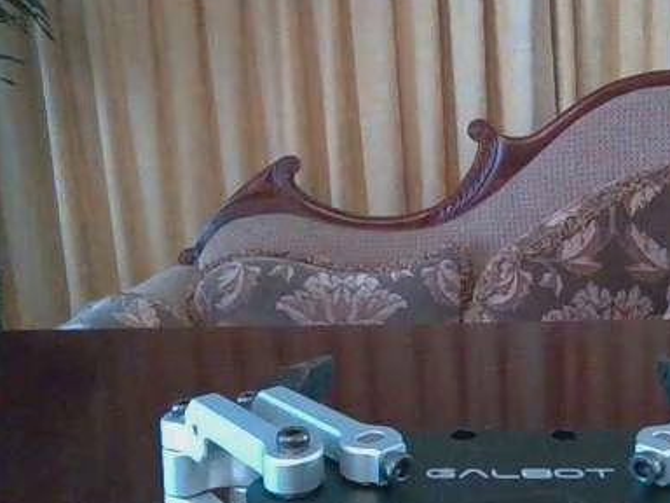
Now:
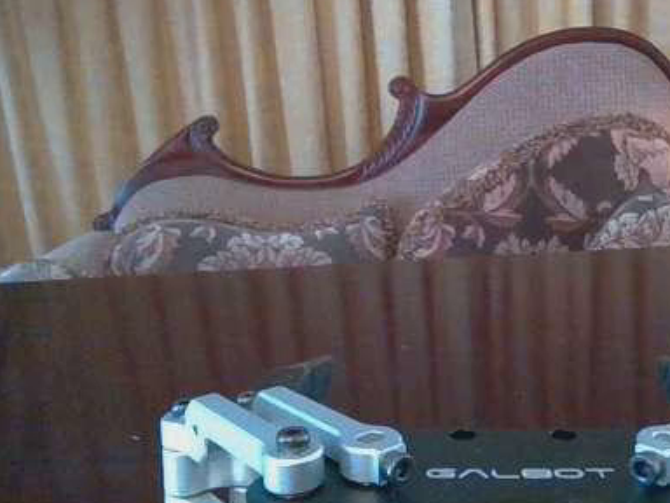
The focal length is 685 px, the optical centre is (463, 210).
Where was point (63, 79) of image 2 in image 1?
[157, 117]
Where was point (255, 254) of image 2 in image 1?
[331, 294]
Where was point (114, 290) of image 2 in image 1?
[195, 343]
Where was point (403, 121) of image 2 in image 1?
[482, 163]
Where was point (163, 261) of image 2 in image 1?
[242, 298]
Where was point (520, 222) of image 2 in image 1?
[600, 271]
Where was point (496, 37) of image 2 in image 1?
[577, 81]
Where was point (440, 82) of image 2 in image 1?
[519, 125]
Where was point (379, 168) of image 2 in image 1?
[456, 210]
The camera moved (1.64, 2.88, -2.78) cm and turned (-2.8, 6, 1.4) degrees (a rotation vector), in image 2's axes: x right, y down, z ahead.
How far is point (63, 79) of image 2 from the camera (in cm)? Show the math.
Match in image 1: (157, 117)
Lens distortion: small
Without the rotation = (157, 117) rotated by (2.8, -6, -1.4) degrees = (61, 85)
Shift in y = 85 − 79 = 6 px, too small to triangulate
Depth ≈ 240.7 cm
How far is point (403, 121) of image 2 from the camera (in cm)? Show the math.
Match in image 1: (482, 163)
Lens distortion: small
Without the rotation = (482, 163) rotated by (2.8, -6, -1.4) degrees = (408, 129)
Shift in y = 129 − 121 = 8 px, too small to triangulate
Depth ≈ 194.2 cm
